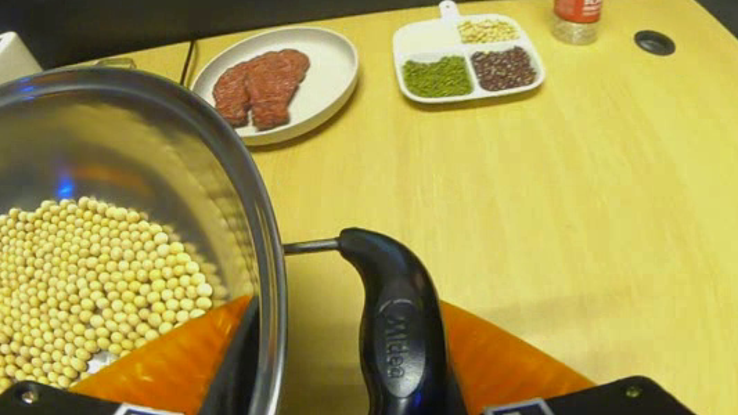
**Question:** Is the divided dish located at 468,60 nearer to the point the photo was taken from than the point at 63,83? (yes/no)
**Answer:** no

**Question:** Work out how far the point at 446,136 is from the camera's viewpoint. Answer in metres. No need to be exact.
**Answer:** 0.42 m

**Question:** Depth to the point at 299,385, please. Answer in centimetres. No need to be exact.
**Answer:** 29 cm

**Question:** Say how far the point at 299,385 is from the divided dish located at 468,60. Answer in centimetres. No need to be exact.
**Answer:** 40 cm

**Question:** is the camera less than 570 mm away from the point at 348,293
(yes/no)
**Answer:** yes

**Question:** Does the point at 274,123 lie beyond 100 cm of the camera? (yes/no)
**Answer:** no

